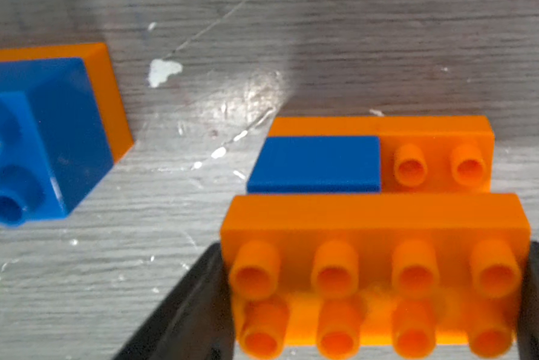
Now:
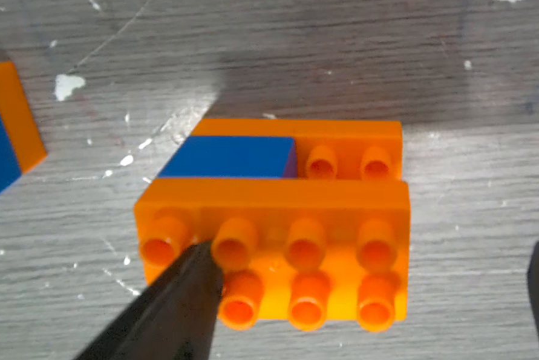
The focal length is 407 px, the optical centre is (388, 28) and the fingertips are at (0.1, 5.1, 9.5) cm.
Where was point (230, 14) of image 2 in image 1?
[348, 2]
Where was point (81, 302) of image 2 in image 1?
[155, 295]
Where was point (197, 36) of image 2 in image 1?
[309, 24]
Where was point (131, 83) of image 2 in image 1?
[232, 72]
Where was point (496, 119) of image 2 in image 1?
out of view
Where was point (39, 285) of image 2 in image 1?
[112, 277]
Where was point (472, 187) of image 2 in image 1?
out of view
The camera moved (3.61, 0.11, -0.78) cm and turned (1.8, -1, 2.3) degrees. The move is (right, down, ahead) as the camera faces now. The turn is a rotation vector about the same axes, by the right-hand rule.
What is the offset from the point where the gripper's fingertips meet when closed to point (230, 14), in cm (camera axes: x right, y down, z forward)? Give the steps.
Same point in image 1: (348, 2)
Lens distortion: small
Corrected for the turn = (348, 2) rotated by (-1.8, 1, -2.3) degrees = (354, 16)
Disparity in x = 354 - 230 = 124 px
Pixels from centre = 354 - 388 = -34 px
Depth = (focal length × move right - pixels from centre × move ahead) / disparity = (407 × 3.61 - (-34) × (-0.78)) / 124 = (1469.27 - 26.52) / 124 = 1442.75 / 124 = 11.6 cm
Right of the camera = (x - centre x) × depth / focal length = (230 - 388) × 11.6 / 407 = -4.5 cm
Down from the camera = (y - centre y) × depth / focal length = (14 - 28) × 11.6 / 407 = -0.4 cm
Offset = (right, down, depth) - fingertips = (-4.5, -0.4, 11.6) - (0.1, 5.1, 9.5) = (-4.6, -5.5, 2.1) cm
Between the fingers? no
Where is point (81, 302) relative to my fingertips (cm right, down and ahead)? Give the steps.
Same point in image 1: (155, 295)
Lens distortion: small
Corrected for the turn = (155, 295) rotated by (-1.8, 1, -2.3) degrees = (171, 320)
Disparity in x = 171 - 81 = 90 px
Pixels from centre = 171 - 388 = -217 px
Depth = (focal length × move right - pixels from centre × move ahead) / disparity = (407 × 3.61 - (-217) × (-0.78)) / 90 = (1469.27 - 169.26) / 90 = 1300.01 / 90 = 14.4 cm
Right of the camera ≈ -10.9 cm
Down from the camera ≈ 9.0 cm
Offset = (right, down, depth) - fingertips = (-10.9, 9.0, 14.4) - (0.1, 5.1, 9.5) = (-11.0, 3.9, 4.9) cm
Between the fingers? no
